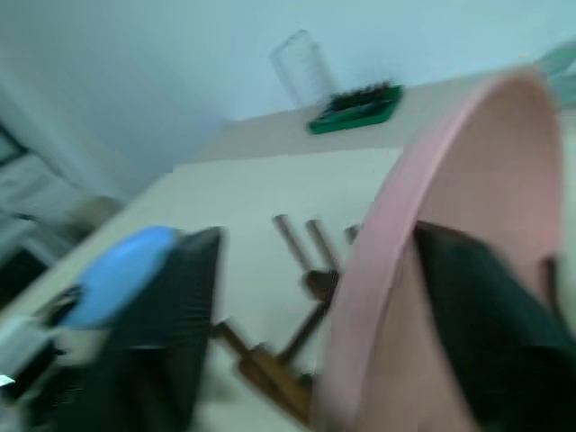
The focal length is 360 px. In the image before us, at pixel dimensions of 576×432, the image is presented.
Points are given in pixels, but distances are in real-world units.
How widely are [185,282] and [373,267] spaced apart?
0.043 metres

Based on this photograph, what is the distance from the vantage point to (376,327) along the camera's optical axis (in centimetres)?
7.8

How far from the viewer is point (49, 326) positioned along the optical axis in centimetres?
23.1

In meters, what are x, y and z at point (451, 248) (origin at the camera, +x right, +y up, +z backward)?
(0.038, -0.008, -0.081)

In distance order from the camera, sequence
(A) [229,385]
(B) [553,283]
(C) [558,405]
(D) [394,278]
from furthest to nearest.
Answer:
(A) [229,385]
(B) [553,283]
(D) [394,278]
(C) [558,405]

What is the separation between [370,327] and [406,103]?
59.2 cm

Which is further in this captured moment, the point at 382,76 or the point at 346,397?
the point at 382,76

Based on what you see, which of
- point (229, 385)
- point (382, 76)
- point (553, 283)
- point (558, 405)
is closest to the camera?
point (558, 405)

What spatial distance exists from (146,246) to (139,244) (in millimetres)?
18

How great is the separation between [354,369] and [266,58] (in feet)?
2.580

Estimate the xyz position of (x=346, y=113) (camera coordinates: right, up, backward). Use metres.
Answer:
(0.112, 0.181, -0.631)

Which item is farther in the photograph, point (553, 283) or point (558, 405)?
point (553, 283)

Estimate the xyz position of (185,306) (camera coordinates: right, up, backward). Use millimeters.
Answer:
(-20, -18, -71)

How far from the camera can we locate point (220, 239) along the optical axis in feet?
0.329

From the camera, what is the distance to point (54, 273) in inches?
28.46

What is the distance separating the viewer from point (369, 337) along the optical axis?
3.06 inches

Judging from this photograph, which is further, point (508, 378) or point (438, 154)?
point (438, 154)

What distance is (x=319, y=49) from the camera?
27.17 inches

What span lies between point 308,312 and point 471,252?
0.261m

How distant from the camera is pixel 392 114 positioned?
587 millimetres

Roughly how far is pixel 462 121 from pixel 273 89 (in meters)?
0.768

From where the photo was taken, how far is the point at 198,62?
86.9 centimetres

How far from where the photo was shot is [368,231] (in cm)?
9.1
